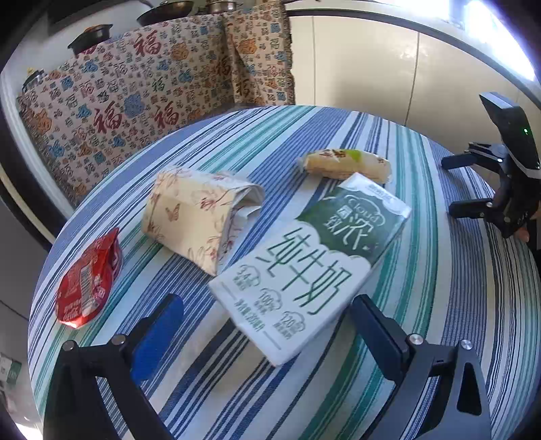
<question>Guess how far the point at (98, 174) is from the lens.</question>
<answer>0.577 metres.</answer>
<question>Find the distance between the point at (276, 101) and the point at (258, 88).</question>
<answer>0.107 metres.</answer>
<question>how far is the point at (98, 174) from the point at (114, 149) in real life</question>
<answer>0.116 metres.</answer>
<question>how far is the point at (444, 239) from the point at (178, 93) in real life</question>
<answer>0.959 metres.</answer>
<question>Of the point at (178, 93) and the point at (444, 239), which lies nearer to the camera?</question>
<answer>The point at (444, 239).</answer>
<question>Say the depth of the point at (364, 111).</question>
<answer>0.644 metres.</answer>
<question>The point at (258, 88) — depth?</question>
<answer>0.821 metres.</answer>
